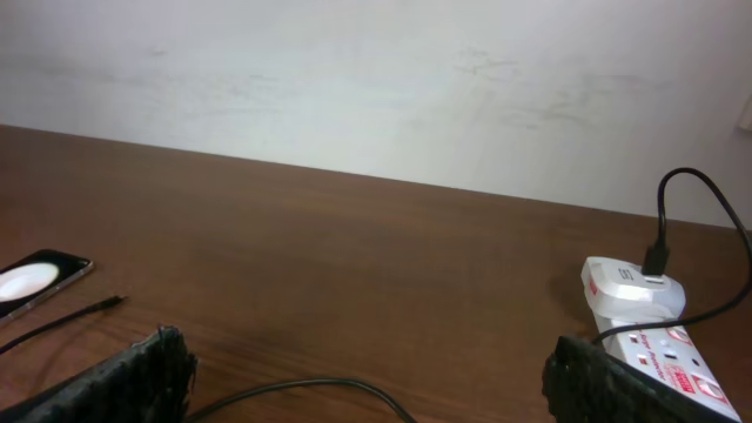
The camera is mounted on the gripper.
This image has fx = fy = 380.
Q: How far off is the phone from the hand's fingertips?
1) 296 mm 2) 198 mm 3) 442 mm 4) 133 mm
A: 3)
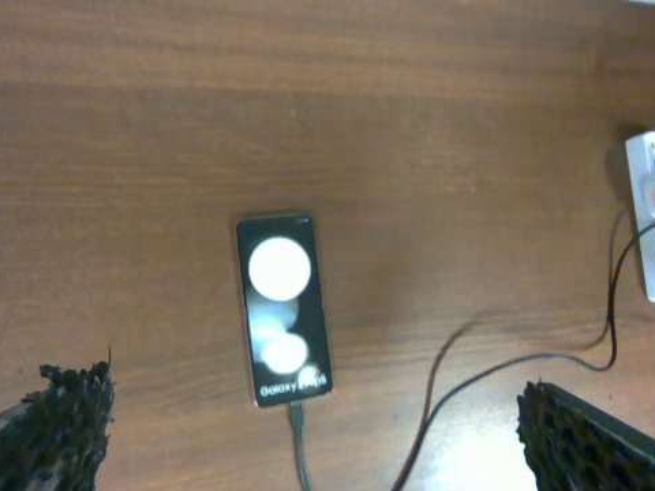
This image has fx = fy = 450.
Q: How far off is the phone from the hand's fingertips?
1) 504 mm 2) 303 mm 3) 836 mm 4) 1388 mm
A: 2)
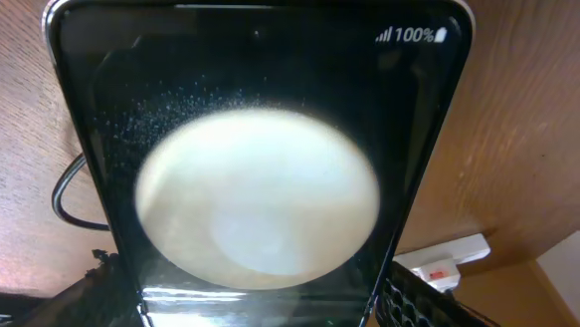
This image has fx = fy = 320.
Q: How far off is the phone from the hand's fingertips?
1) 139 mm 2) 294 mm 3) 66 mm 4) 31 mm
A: 3)
